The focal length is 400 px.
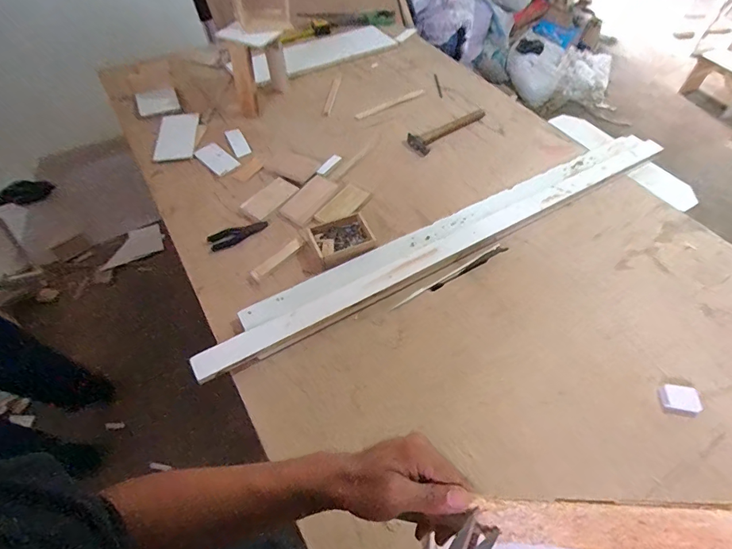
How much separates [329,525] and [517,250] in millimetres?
720

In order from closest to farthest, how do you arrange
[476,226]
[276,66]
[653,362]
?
[653,362], [476,226], [276,66]

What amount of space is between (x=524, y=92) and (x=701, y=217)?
1.222 metres

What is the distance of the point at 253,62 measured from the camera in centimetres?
114.1

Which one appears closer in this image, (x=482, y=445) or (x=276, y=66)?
(x=482, y=445)

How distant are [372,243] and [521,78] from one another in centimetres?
210.6

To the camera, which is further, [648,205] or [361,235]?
[648,205]

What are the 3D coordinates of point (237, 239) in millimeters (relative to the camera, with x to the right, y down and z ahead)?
(-322, -87, 995)

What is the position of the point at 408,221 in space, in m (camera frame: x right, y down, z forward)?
(0.110, -0.136, 1.027)

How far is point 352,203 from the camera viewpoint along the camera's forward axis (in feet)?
3.385

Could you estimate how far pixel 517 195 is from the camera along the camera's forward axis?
1.056 meters

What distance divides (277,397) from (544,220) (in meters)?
0.773

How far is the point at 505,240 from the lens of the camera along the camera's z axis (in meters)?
0.989

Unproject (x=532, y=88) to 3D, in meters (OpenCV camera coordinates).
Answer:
(1.025, -1.145, 2.454)

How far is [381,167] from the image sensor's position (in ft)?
3.665

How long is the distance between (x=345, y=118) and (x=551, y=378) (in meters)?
0.924

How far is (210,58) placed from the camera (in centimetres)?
132.8

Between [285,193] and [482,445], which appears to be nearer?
[482,445]

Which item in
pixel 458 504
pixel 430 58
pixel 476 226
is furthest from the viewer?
pixel 430 58

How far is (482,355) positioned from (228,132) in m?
0.967

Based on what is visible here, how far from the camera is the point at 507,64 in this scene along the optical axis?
2.484 m

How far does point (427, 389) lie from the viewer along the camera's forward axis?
78.5 centimetres

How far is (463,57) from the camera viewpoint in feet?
7.932
